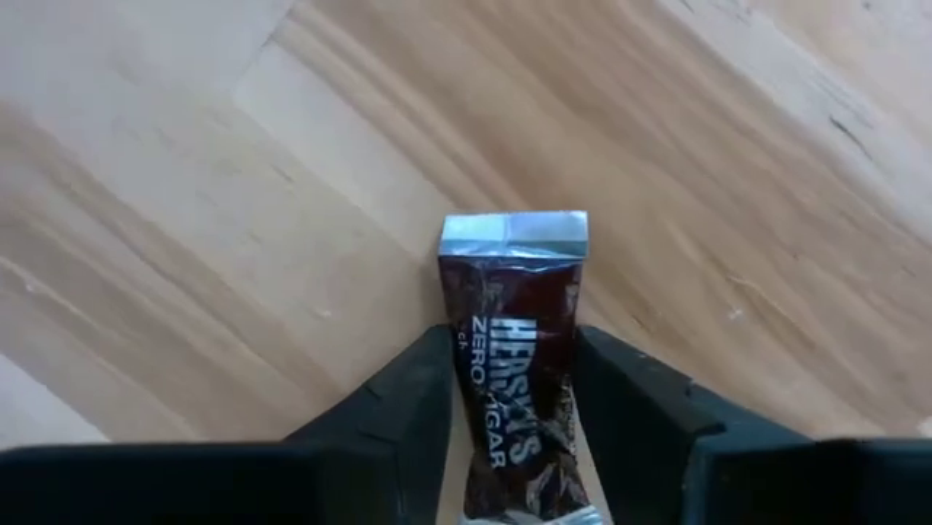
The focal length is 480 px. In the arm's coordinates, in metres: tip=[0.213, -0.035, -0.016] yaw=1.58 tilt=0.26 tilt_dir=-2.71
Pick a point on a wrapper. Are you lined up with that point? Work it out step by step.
Wrapper: at (513, 254)
Spot straight below the gripper: (522, 344)
Offset right in the picture ≈ -0.002 m
Offset up in the picture ≈ 0.022 m
Picture right, in the arm's axes = (cos(yaw), sin(yaw)) = (cos(1.58), sin(1.58)) = (-0.009, 1.000)
Picture up, in the arm's axes = (-sin(yaw), cos(yaw)) = (-1.000, -0.009)
Move = offset right × picture right + offset up × picture up = -0.002 × (-0.009, 1.000) + 0.022 × (-1.000, -0.009) = (-0.022, -0.002) m
Target = tip + move = (0.213, -0.035) + (-0.022, -0.002) = (0.191, -0.037) m
Length of the move = √((-0.022)² + (-0.002)²) = 0.022 m
Lined up (within 0.02 m)? 0.022 ≥ 0.02, so no
